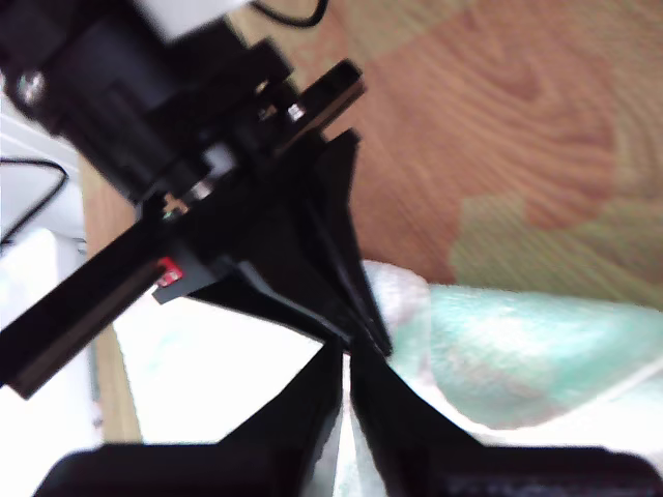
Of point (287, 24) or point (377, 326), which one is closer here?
point (377, 326)

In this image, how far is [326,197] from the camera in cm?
15.4

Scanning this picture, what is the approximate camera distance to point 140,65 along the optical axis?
0.406 feet

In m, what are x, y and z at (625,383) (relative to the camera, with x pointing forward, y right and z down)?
(0.144, 0.088, 0.041)

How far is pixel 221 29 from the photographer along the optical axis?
0.465 feet

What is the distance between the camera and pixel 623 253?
0.161 meters

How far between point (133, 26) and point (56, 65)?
0.022 metres

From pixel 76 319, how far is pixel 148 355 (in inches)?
5.78

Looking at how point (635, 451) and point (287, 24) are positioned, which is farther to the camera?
point (287, 24)

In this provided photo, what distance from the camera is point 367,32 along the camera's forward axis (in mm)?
256

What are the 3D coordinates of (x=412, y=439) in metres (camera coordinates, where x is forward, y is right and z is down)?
(0.078, 0.012, 0.031)

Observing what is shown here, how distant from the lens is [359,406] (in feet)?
0.335

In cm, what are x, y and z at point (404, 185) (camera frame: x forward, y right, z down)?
(21.4, 3.0, -3.0)

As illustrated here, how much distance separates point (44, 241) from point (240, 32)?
0.220m

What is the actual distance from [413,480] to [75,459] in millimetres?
42

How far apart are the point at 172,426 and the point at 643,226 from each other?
222 mm

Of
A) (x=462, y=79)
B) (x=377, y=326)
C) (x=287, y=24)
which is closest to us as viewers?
(x=377, y=326)

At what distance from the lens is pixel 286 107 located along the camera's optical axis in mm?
152

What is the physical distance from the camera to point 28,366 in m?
0.113

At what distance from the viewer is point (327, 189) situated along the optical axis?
0.153 meters

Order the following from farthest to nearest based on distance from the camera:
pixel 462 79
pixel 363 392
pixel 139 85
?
pixel 462 79, pixel 139 85, pixel 363 392

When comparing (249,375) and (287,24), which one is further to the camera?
(287,24)

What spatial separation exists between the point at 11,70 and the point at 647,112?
20.8cm
